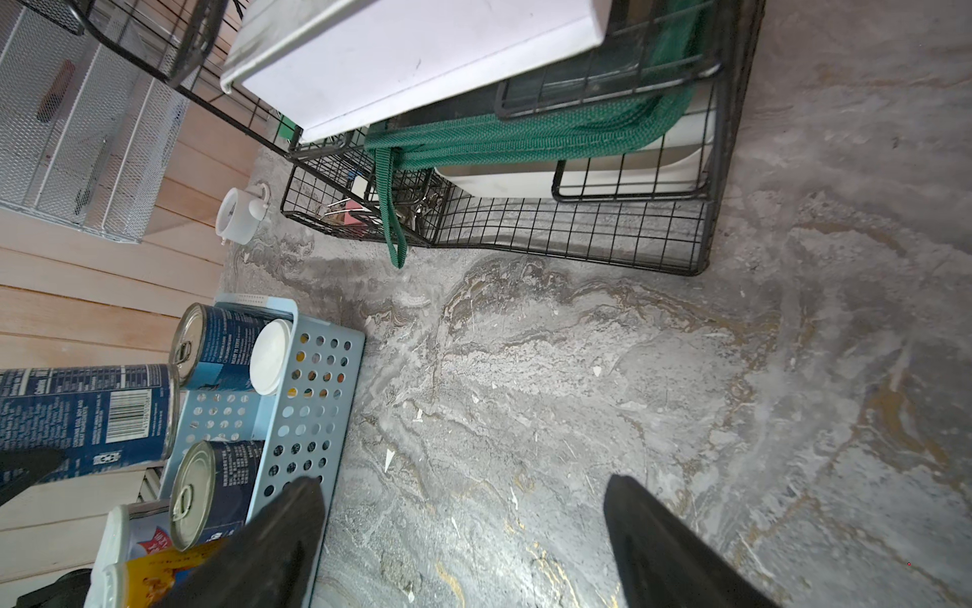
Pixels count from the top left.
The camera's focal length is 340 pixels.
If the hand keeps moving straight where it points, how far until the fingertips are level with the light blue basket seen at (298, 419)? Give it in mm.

About 162 millimetres, forward only.

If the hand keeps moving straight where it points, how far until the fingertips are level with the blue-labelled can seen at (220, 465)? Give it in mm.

About 125 millimetres, forward only.

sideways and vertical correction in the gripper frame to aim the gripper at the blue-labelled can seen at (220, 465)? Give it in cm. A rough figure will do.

It's 20 centimetres left and 15 centimetres down in the gripper's frame.

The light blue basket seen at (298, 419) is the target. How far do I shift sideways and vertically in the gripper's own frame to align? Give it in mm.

To center the light blue basket seen at (298, 419) on the tool axis, the gripper moves 151 millimetres left and 135 millimetres down.

